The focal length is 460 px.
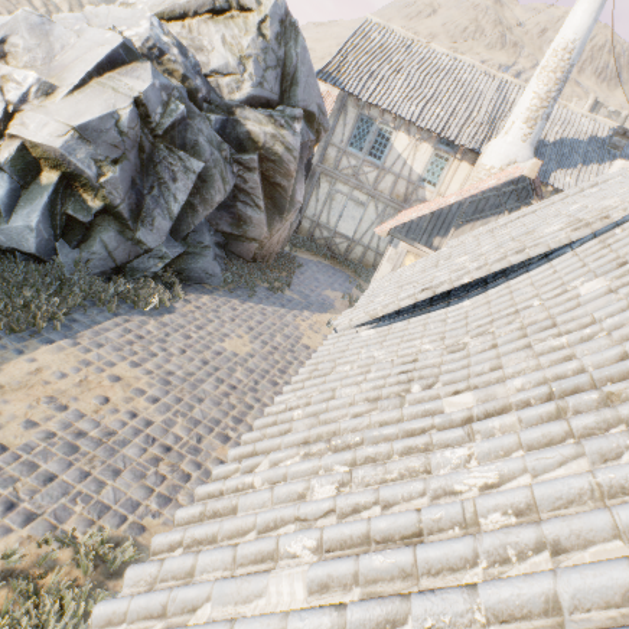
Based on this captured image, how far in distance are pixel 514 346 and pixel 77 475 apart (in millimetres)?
5529

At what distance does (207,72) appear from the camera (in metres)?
12.0

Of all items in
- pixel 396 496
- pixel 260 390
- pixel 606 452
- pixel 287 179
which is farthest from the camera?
pixel 287 179

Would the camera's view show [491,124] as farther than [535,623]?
Yes

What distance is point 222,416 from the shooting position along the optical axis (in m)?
7.93

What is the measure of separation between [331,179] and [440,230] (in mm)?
7884

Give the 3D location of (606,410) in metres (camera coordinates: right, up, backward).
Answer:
(1.15, -0.37, -1.72)

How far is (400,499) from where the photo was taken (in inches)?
72.0

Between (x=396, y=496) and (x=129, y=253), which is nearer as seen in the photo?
(x=396, y=496)

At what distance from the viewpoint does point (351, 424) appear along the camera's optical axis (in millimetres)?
2681

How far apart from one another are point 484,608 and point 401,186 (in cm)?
1687

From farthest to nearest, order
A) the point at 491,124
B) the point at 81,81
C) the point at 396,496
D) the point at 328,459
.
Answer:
the point at 491,124, the point at 81,81, the point at 328,459, the point at 396,496

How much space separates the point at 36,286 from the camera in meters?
8.92

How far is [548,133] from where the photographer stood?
626 inches

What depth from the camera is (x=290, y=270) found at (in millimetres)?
14980

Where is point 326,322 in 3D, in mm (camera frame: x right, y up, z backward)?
(393, -198, -12767)

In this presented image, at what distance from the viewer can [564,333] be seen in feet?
8.85

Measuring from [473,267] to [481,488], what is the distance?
3.15 metres

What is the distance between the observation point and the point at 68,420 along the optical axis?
6737mm

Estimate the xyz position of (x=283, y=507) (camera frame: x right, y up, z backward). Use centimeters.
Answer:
(-13, -84, -208)

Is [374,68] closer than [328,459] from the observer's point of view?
No

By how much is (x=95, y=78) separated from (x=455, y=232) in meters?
8.50

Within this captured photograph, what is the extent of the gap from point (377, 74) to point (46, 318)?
13851 millimetres
